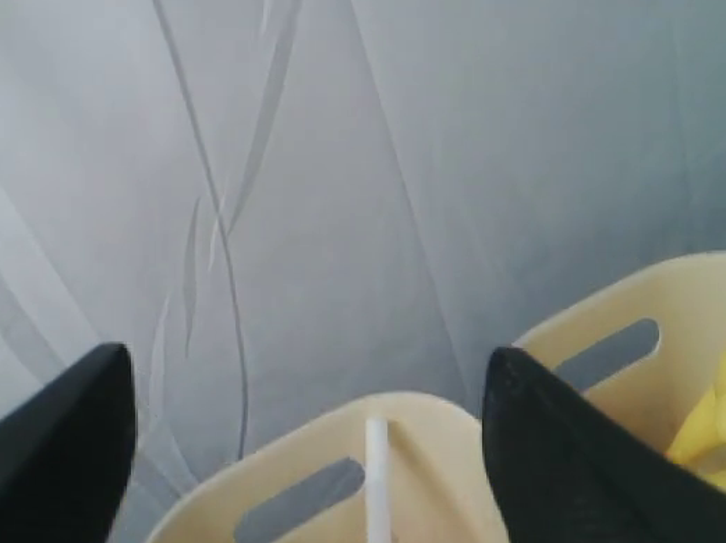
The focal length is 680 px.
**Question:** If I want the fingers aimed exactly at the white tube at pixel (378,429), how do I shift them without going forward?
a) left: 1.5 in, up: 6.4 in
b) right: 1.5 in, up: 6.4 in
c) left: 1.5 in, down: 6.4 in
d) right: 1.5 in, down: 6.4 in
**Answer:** d)

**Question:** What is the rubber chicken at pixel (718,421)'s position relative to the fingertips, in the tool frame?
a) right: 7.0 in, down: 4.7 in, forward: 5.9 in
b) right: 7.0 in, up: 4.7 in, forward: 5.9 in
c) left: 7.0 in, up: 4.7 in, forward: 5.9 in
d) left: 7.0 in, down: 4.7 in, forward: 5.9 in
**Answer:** a)

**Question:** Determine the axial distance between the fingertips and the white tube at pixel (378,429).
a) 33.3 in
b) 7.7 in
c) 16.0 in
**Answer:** b)

